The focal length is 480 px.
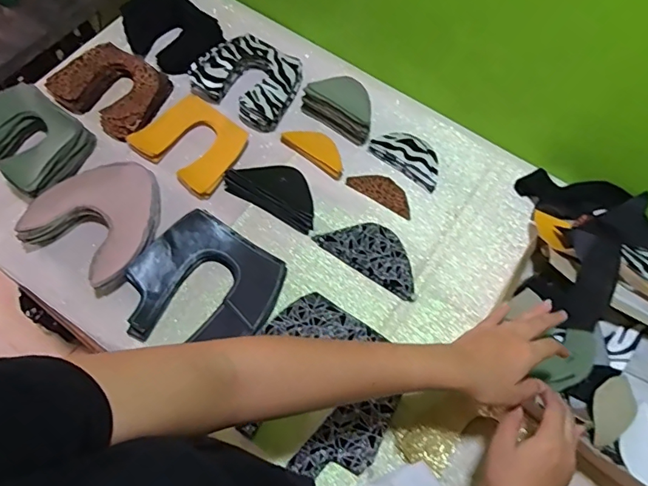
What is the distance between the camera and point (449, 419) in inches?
23.17

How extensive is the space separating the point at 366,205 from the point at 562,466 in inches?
16.21

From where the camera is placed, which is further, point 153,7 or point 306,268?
point 153,7

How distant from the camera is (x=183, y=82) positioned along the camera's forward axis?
0.81 meters

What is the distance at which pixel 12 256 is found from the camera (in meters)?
0.68

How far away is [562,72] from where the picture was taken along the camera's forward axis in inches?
25.01

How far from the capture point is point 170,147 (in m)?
0.74

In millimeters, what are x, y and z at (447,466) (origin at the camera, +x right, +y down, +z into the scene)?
(146, 265, 574)

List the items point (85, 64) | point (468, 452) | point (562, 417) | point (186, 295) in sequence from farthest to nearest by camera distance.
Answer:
point (85, 64) > point (186, 295) > point (468, 452) > point (562, 417)

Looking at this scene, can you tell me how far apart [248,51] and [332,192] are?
11.12 inches

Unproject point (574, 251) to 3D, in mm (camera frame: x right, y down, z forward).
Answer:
(300, 10, 587)

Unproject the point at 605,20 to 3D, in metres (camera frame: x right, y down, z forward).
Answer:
(0.319, -0.252, 0.556)

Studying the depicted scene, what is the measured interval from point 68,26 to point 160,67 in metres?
0.25

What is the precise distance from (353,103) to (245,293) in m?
0.33

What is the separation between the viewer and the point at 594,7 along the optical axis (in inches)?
21.85

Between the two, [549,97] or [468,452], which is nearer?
[468,452]

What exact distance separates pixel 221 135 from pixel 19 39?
47.0 cm

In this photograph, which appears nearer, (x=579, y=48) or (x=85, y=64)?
(x=579, y=48)

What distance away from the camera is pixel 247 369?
0.36 m

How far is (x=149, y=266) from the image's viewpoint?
0.63 metres

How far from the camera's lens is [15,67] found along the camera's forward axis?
0.83 meters

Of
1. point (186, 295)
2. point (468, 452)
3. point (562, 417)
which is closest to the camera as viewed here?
point (562, 417)

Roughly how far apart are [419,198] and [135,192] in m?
0.41
